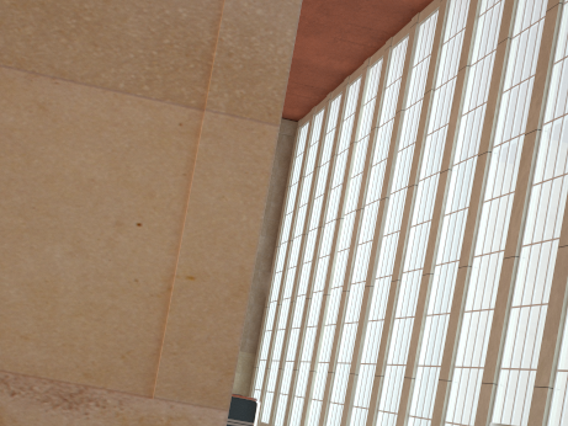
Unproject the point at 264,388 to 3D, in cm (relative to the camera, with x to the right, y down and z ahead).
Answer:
(-104, 940, 5805)

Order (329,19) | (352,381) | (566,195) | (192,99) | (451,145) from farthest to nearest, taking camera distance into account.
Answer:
(329,19) → (352,381) → (451,145) → (566,195) → (192,99)

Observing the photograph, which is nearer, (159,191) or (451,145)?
(159,191)

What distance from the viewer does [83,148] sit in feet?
25.1

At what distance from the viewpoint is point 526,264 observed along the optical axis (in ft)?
96.8

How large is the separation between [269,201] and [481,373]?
3380cm

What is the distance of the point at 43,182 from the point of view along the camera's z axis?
7.56 metres

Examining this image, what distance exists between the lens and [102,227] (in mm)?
7614

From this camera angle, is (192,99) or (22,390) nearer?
(22,390)

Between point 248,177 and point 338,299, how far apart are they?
40.0 metres

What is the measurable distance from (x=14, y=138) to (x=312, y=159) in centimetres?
5158

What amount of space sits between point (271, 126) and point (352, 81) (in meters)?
45.7

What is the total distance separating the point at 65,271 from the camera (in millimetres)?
7519

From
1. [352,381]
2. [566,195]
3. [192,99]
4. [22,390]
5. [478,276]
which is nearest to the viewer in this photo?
[22,390]

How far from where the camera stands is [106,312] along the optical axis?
754 centimetres

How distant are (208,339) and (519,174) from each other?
24491 mm

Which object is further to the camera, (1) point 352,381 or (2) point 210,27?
(1) point 352,381

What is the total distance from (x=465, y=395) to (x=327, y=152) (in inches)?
1025

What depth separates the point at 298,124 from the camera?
6386 cm

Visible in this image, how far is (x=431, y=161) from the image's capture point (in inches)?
1545

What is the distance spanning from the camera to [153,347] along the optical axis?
7.58 metres

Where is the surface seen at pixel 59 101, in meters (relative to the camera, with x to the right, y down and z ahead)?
(-1.56, -0.77, 7.66)

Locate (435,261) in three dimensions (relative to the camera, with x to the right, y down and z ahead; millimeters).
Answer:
(4985, 1629, 36405)
